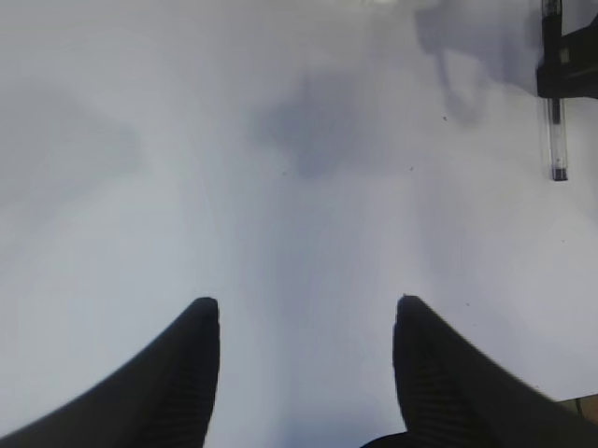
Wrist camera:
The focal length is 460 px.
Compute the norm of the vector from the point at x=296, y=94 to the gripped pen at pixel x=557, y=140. It comes to 7.4 in.
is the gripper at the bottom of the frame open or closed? It's open, with its two fingers apart.
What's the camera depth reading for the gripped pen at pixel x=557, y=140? 12.8 in.
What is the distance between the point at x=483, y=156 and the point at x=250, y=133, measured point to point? Somewhere around 6.2 in.
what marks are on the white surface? a few small dark specks
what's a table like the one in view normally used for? It's used for putting things on and working at.
